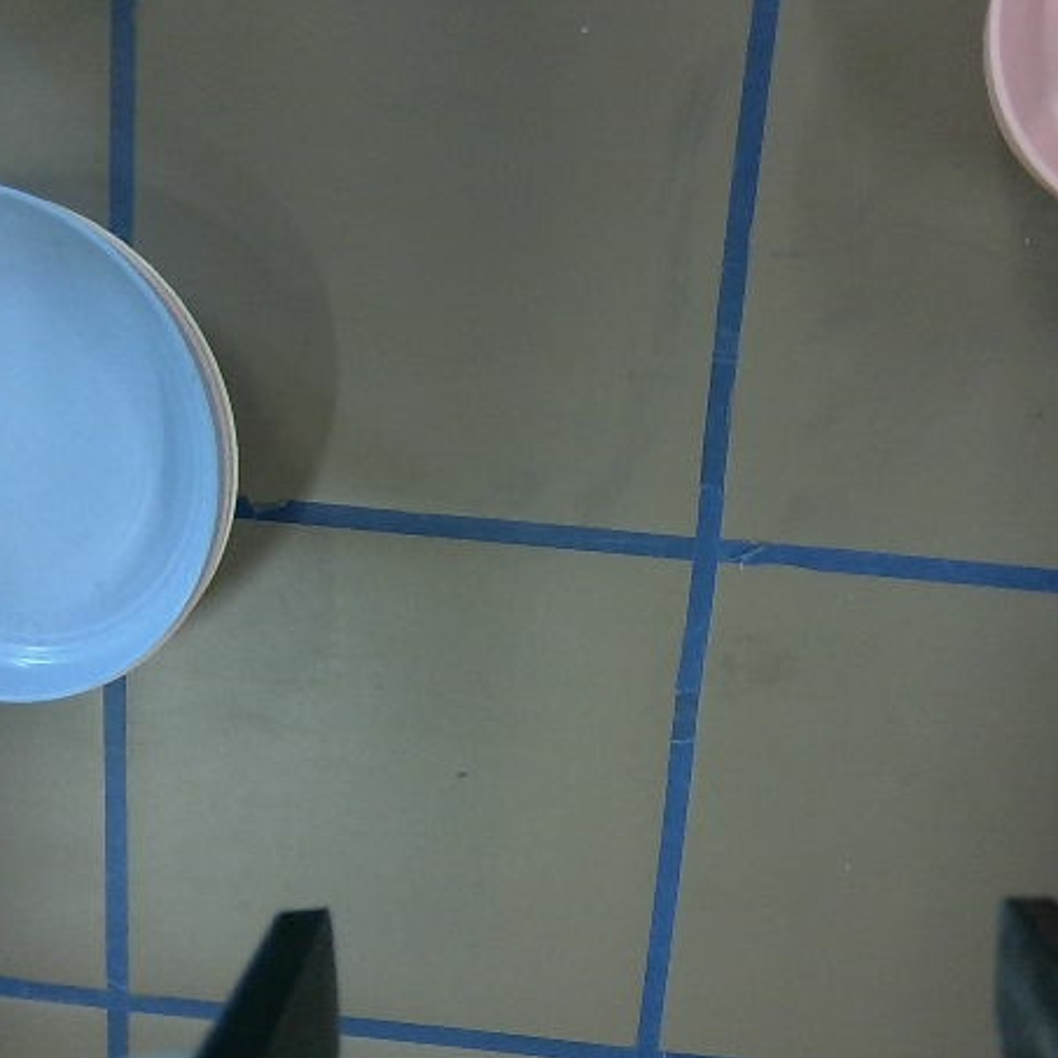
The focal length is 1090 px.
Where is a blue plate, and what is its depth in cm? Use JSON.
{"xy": [31, 444], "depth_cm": 44.7}
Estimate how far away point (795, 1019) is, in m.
0.487
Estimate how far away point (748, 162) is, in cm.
41.6
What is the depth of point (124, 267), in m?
0.402
